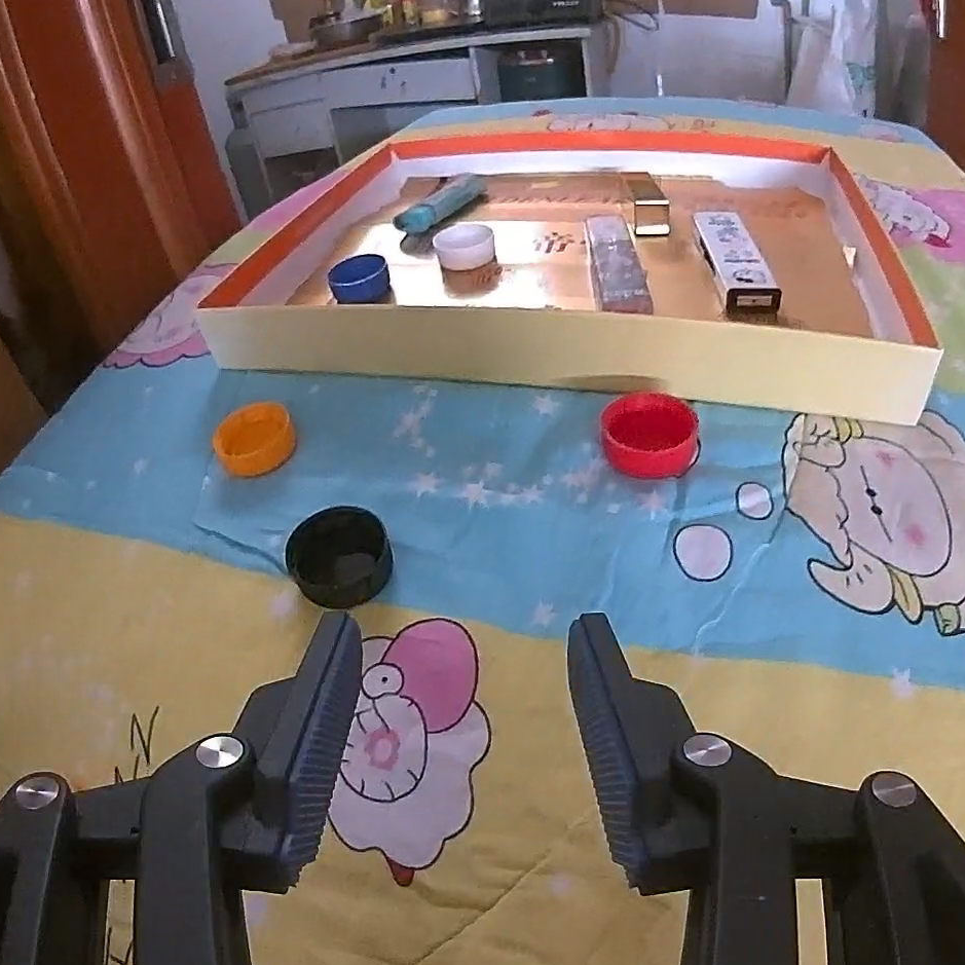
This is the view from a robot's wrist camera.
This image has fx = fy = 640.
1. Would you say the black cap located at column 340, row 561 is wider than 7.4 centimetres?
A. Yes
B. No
B
